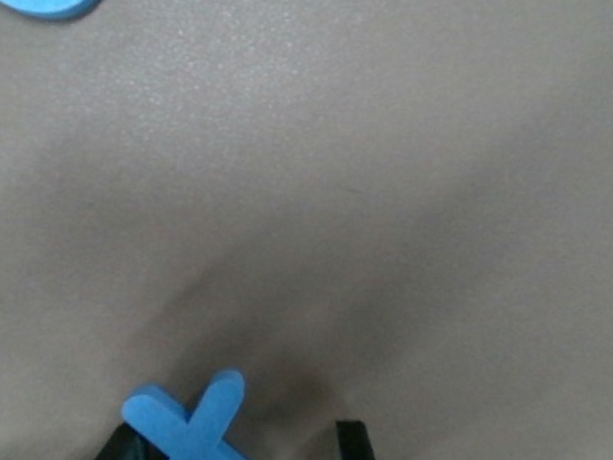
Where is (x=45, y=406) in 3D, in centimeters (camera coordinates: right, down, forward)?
(-6.2, 4.2, 14.4)

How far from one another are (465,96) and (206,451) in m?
0.10

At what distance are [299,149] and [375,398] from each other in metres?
0.06

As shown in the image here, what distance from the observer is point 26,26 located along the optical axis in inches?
5.24

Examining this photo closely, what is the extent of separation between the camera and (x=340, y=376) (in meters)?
0.15

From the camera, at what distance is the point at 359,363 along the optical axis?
0.15 meters

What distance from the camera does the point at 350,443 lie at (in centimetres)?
14.3

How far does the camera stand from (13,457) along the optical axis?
14.4 centimetres

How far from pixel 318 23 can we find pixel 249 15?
16mm

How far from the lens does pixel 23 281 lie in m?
0.14

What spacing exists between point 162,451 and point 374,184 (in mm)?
79

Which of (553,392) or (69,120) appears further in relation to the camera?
(553,392)

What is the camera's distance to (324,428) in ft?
0.50

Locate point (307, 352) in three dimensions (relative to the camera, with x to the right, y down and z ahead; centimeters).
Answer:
(0.0, 2.9, 15.0)

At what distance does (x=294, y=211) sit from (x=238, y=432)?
2.19 inches

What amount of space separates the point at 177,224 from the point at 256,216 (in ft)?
0.06

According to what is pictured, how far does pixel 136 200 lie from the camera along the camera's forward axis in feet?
0.46

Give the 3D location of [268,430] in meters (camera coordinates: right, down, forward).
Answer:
(-0.009, 0.049, 0.151)

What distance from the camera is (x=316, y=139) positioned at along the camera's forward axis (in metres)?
0.14
